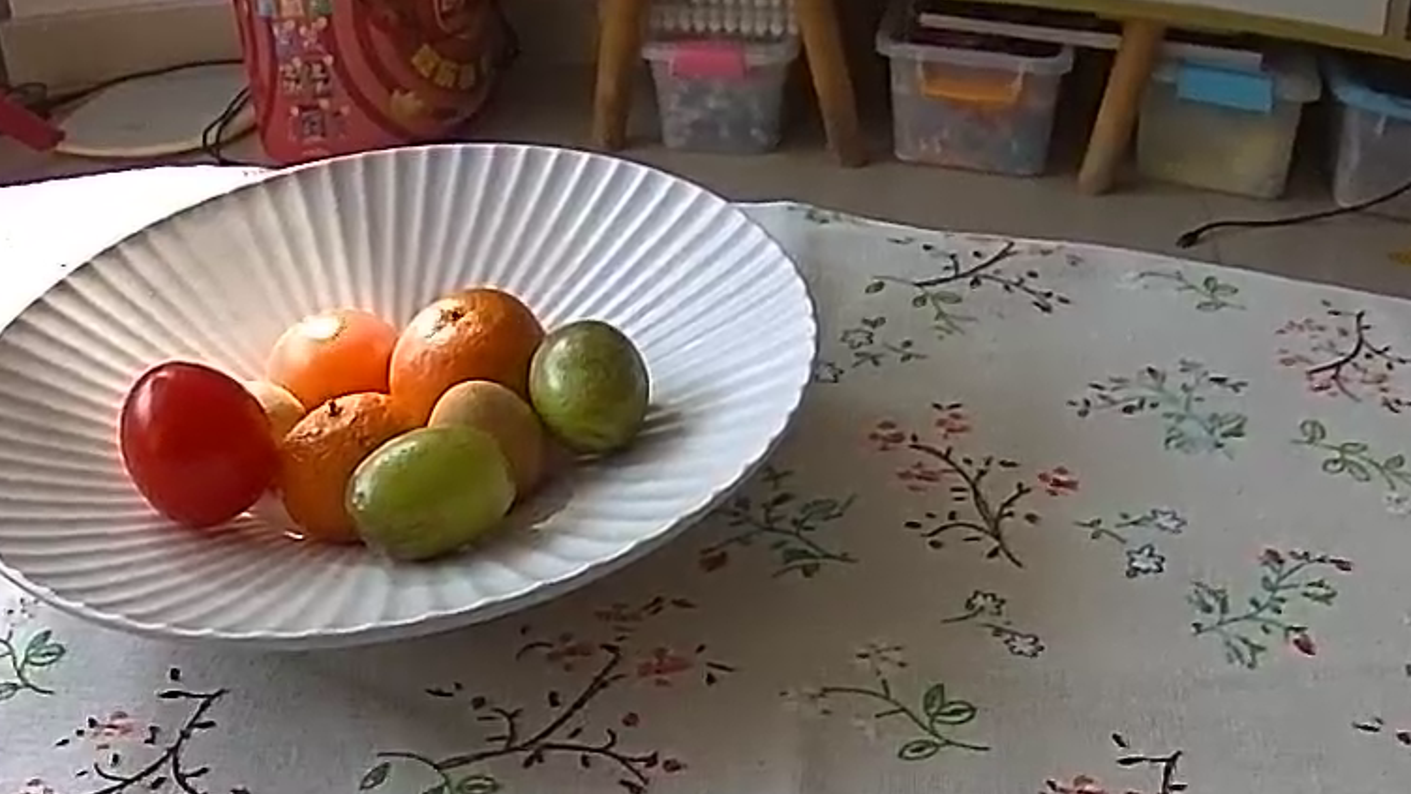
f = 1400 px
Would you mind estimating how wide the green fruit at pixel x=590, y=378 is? 1.0 inches
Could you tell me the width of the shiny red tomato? 1.3 inches
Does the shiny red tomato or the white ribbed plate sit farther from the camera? the white ribbed plate
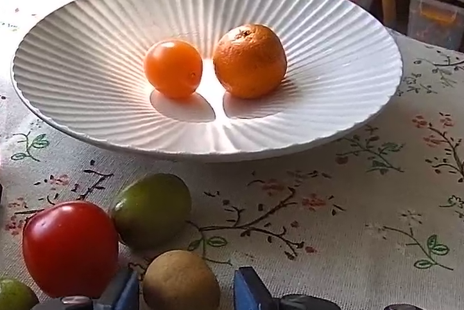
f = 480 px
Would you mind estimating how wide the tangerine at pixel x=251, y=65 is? 1.6 inches
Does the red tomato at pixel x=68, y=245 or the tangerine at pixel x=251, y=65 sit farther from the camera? the tangerine
